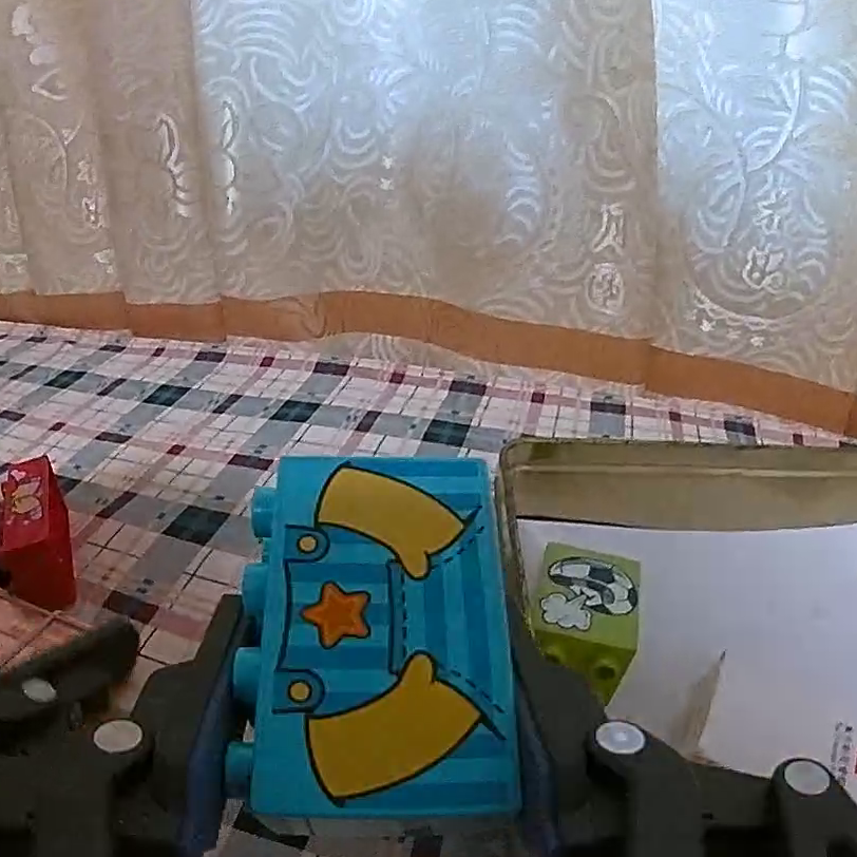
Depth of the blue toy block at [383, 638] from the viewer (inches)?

About 3.8 in from the camera.

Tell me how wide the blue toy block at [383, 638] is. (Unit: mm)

The blue toy block at [383, 638]: about 39 mm.

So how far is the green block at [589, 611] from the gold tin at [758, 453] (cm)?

Roughly 12.4 cm.

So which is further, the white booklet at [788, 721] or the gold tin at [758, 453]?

The gold tin is farther.

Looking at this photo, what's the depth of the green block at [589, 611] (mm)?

Close to 174 mm.

